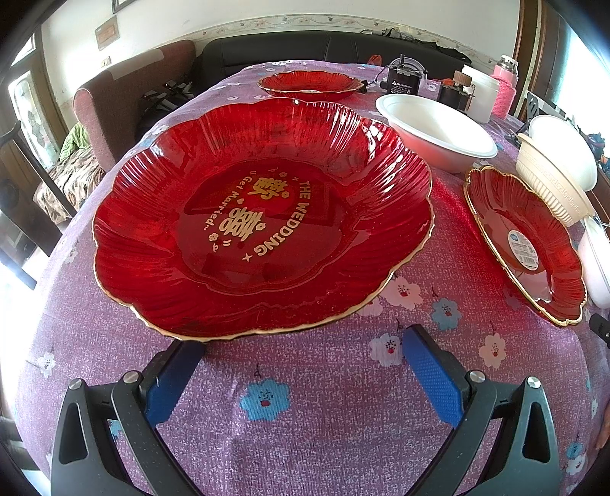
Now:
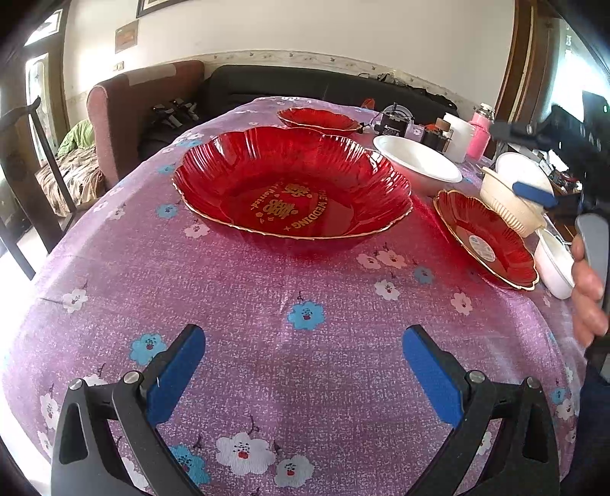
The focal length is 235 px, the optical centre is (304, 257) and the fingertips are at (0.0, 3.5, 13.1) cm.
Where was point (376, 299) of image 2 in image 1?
[369, 368]
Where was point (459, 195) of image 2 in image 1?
[494, 173]
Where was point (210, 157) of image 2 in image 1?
[147, 166]
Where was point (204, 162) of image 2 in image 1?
[138, 175]
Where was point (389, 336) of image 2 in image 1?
[380, 423]
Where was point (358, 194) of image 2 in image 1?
[354, 188]
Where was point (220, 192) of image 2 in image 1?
[162, 211]
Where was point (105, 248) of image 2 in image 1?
[62, 302]
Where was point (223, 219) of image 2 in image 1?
[162, 255]
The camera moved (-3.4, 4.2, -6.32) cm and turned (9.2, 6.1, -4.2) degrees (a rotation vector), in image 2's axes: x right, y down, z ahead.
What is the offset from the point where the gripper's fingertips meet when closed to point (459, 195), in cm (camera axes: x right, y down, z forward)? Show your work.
Same point in image 1: (494, 173)
Lens distortion: too large to triangulate
Depth ≈ 25.6 cm
Right of the camera ≈ 20.9 cm
Down from the camera ≈ -8.2 cm
From the fingertips = (right, down, depth) − fingertips = (20.9, -8.2, 25.6) − (0.0, 3.5, 13.1) = (20.9, -11.7, 12.5) cm
Between the fingers? no
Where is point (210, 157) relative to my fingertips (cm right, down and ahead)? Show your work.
Same point in image 1: (147, 166)
Lens distortion: too large to triangulate
Depth ≈ 19.2 cm
Right of the camera ≈ -8.7 cm
Down from the camera ≈ -9.3 cm
From the fingertips = (right, down, depth) − fingertips = (-8.7, -9.3, 19.2) − (0.0, 3.5, 13.1) = (-8.7, -12.8, 6.1) cm
Between the fingers? no
